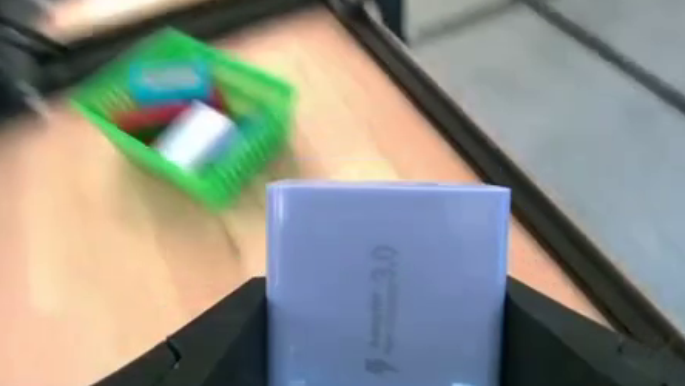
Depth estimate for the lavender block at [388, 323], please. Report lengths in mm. 91 millimeters
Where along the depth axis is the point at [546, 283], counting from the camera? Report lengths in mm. 329 millimeters
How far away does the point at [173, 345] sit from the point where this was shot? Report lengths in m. 0.072 meters
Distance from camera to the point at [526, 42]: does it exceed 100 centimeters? yep
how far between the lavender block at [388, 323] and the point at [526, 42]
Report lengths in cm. 199.5 centimeters
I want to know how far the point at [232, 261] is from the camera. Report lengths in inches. 14.1 inches
